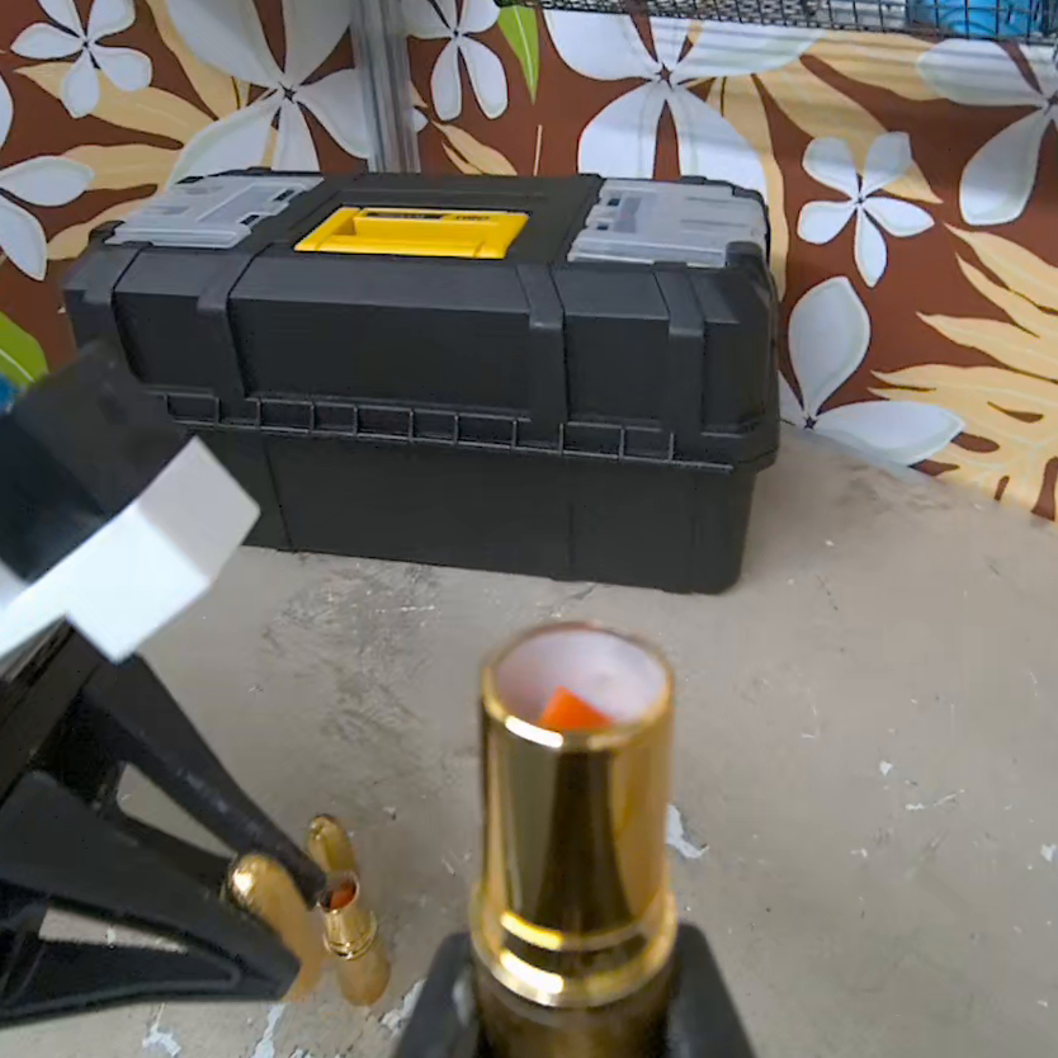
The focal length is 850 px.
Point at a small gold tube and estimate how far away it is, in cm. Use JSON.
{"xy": [576, 893], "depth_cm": 7.2}
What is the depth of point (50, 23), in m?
0.618
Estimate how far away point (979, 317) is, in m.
0.569
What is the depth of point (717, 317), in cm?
41.2
